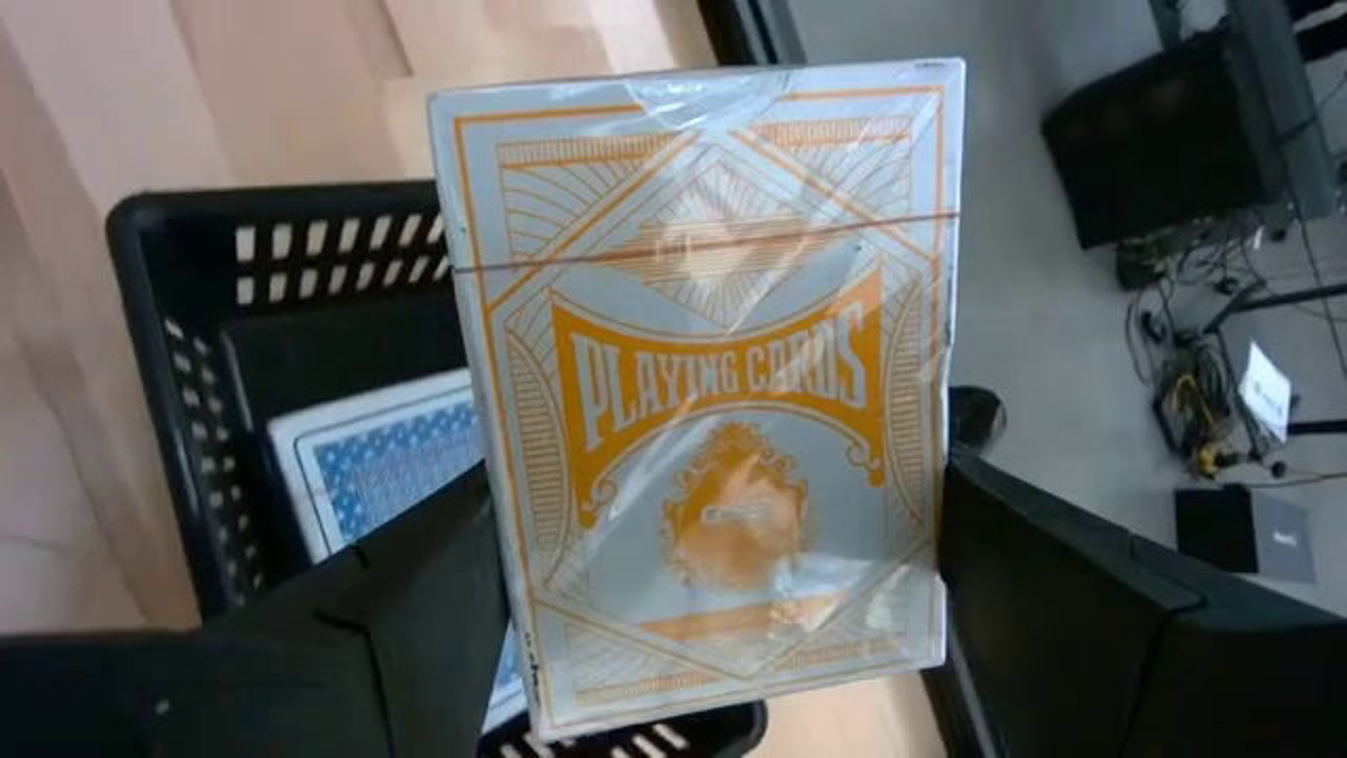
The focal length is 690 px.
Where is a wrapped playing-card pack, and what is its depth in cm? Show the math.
Position in the image: (706, 380)
Edges: (695, 72), (744, 700)
Span in the image = √((744 - 695)² + (700 - 72)²) = 630 px
Physical span ≈ 9.1 cm
Distance from the camera = focal length · physical span / span in the image = 690 · 9.1 / 630 = 10.0 cm
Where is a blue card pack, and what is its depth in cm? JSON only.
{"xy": [390, 495], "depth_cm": 17.0}
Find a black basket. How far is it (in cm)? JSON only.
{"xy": [190, 422], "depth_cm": 12.6}
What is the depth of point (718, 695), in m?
0.106
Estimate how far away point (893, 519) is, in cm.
10.2
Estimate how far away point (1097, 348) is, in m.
2.294
